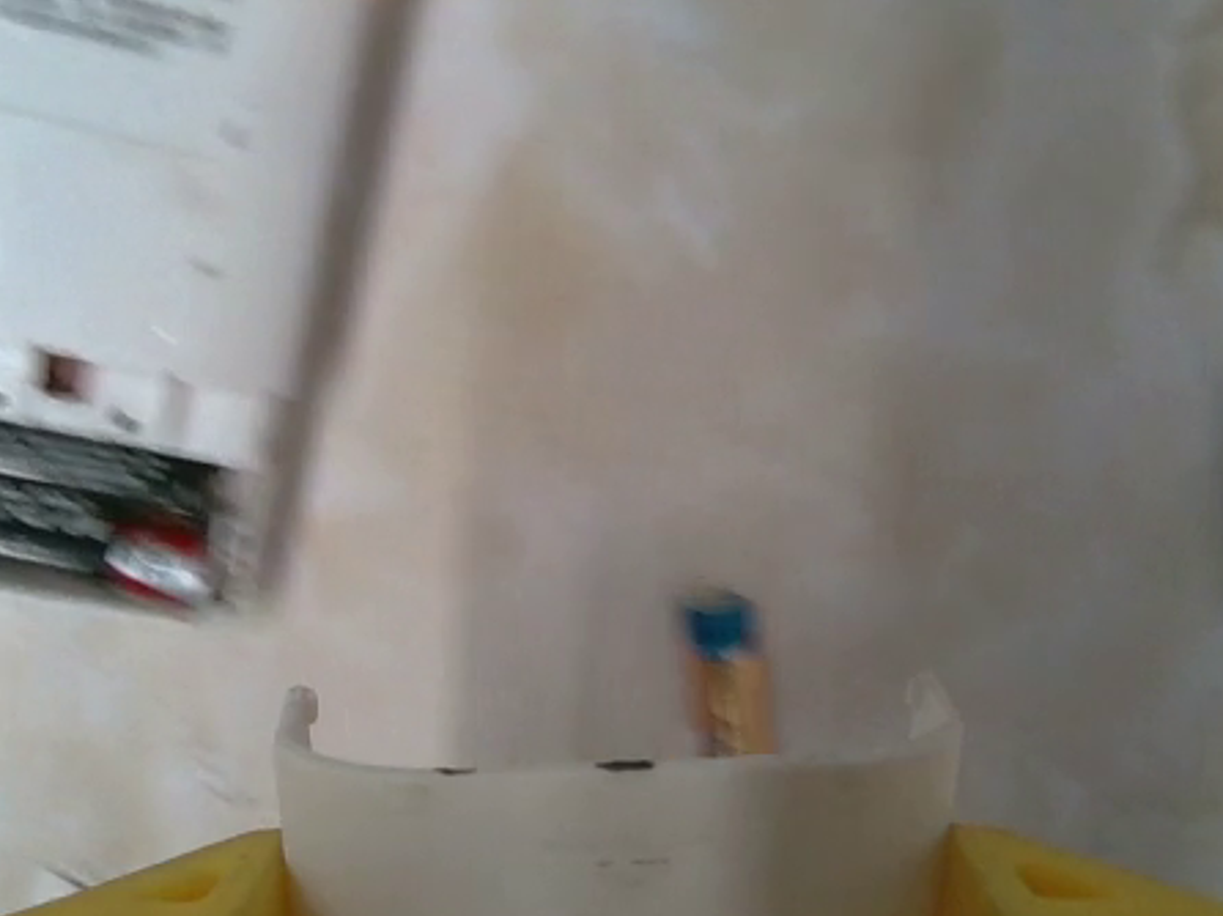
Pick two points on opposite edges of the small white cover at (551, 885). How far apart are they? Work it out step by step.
Physical size ≈ 5.0 cm
Edges: (296, 889), (934, 881)
Apparent size = √((934 - 296)² + (889 - 881)²) = 638 px
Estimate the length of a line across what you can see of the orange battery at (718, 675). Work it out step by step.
Physical size ≈ 1.2 cm
Edges: (689, 679), (765, 669)
Apparent size = √((765 - 689)² + (679 - 669)²) = 77 px
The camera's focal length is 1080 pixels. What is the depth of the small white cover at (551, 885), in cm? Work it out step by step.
Depth = focal length · physical size / apparent size = 1080 · 5.0 / 638 = 8.5 cm
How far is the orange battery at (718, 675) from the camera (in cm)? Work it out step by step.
Depth = focal length · physical size / apparent size = 1080 · 1.2 / 77 = 16.8 cm
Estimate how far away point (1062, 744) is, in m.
0.184
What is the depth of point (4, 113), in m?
0.121
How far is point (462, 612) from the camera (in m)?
0.161
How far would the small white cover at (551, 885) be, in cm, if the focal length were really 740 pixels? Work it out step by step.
Depth = focal length · physical size / apparent size = 740 · 5.0 / 638 = 5.8 cm
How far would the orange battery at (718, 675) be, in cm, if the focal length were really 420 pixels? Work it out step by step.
Depth = focal length · physical size / apparent size = 420 · 1.2 / 77 = 6.5 cm
